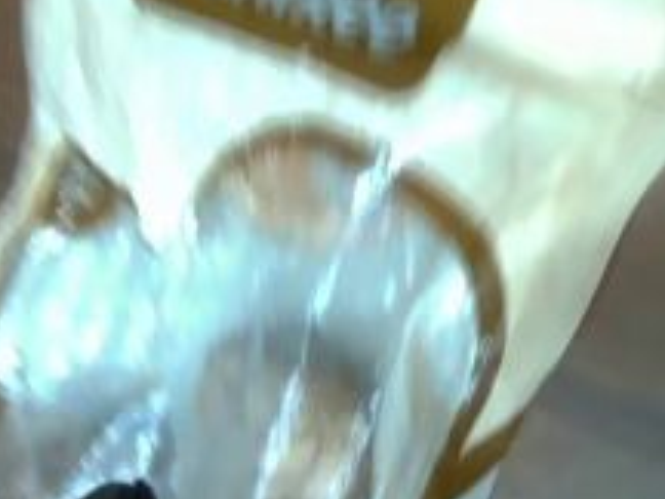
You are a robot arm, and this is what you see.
Range to pixel 568,226? -> Somewhere near 17.8 centimetres.
How far back from the lens is pixel 623,84? -> I'd say 16.6 centimetres.
What is the depth value of pixel 521,374? -> The depth is 19.0 centimetres.
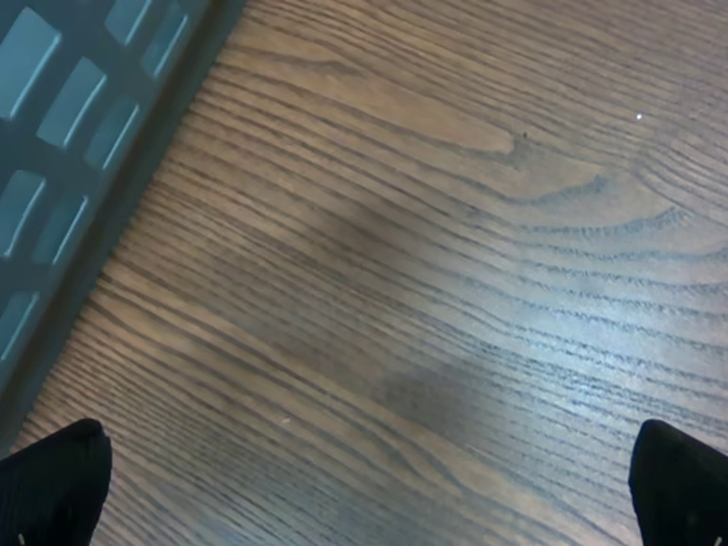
Range to pixel 140,62? -> Somewhere near 16.3 centimetres.
How far back from the lens is pixel 665,246? -> I'd say 19.5 centimetres.
What is the depth value of pixel 417,191? -> The depth is 20.9 centimetres.
